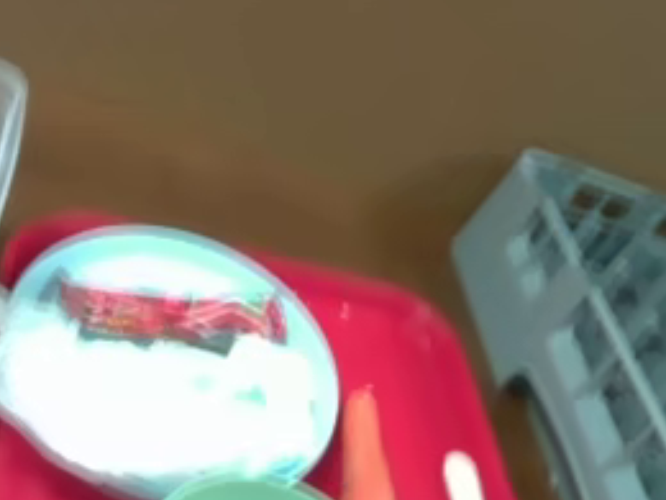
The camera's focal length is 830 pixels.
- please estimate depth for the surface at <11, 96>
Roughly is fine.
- 42 centimetres
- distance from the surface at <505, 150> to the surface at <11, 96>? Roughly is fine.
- 40 centimetres
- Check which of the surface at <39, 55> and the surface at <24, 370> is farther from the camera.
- the surface at <39, 55>
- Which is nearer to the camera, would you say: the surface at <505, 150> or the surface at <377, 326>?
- the surface at <377, 326>
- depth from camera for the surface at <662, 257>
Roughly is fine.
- 72 centimetres
